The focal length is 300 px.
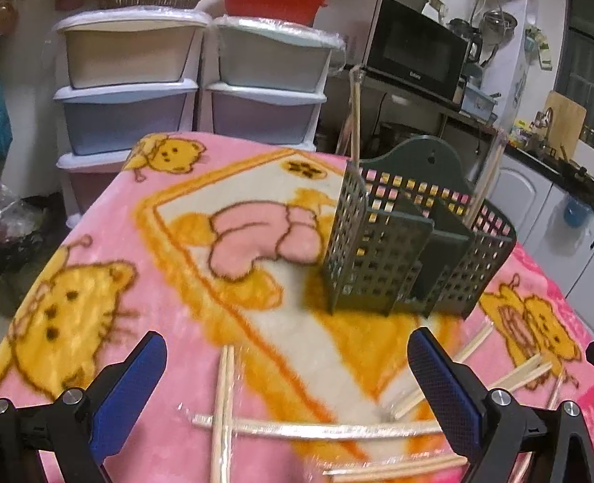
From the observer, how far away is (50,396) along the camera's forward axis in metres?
0.131

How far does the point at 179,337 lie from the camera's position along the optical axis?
8.22 inches

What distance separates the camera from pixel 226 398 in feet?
0.571

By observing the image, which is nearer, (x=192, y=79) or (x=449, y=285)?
(x=449, y=285)

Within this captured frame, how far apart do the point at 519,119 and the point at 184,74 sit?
2182mm

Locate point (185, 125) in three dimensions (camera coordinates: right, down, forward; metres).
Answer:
(-0.282, -0.300, 0.685)

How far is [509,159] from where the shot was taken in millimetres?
1338

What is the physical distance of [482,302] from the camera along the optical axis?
32.7cm

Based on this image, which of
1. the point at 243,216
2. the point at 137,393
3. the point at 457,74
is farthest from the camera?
the point at 457,74

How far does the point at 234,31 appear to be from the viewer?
0.539 metres

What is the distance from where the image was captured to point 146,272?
25.6 centimetres

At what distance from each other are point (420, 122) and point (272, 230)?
157.0 centimetres

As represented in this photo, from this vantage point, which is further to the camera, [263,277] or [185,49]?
[185,49]

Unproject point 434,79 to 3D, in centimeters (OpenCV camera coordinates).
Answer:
(46.8, -54.9, 82.3)

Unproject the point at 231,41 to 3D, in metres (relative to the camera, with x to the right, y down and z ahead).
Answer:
(-0.145, -0.465, 0.562)

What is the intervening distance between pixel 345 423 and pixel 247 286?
5.94 inches

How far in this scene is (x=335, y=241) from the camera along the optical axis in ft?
0.923

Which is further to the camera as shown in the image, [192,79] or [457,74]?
[457,74]

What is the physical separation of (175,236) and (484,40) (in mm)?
2204

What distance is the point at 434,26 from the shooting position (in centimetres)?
70.5

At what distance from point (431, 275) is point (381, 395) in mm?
124

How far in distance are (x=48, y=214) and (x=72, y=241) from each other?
0.666 metres

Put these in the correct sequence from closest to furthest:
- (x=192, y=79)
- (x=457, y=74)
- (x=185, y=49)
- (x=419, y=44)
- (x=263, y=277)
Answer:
(x=263, y=277)
(x=185, y=49)
(x=192, y=79)
(x=419, y=44)
(x=457, y=74)
